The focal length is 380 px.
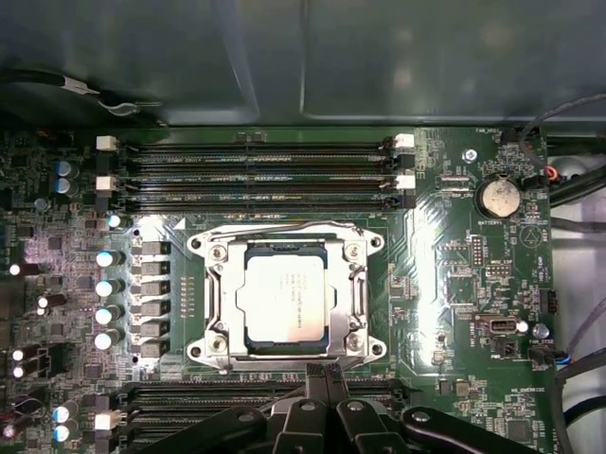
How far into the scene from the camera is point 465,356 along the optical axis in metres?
0.196

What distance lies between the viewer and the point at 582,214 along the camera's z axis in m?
0.218

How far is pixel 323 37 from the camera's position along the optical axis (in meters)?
0.122

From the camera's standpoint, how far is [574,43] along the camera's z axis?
0.126m

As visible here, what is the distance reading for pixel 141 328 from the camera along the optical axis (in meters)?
0.187

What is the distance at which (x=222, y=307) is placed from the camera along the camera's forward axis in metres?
0.190

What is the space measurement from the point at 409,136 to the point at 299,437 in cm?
14.5

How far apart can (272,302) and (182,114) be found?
0.107 m

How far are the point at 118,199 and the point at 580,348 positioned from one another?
0.266 meters

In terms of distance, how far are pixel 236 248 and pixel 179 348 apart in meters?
0.061

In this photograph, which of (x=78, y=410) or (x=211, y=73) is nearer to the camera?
(x=211, y=73)

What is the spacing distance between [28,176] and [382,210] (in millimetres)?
189

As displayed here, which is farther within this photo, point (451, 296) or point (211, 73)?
point (451, 296)

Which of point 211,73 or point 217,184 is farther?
point 217,184

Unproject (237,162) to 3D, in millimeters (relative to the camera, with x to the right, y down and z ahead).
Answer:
(-35, -37, 198)

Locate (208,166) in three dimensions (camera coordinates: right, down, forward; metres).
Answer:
(-0.050, -0.034, 0.197)

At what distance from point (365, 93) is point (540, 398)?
0.181 m

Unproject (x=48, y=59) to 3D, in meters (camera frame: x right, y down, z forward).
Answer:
(-0.095, -0.065, 0.138)

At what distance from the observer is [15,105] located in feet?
0.542

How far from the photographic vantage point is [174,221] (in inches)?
7.77

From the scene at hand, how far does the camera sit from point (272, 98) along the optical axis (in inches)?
6.76
